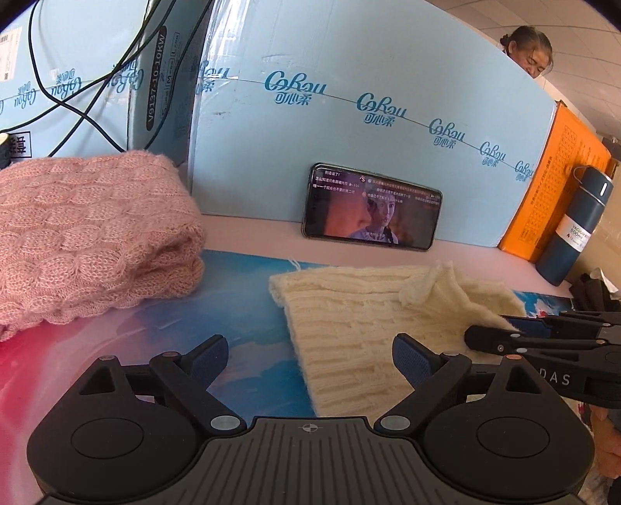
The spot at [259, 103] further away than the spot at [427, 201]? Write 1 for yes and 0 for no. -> 0
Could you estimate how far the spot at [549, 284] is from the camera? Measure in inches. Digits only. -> 14.8
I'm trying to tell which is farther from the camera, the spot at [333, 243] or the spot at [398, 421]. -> spot at [333, 243]
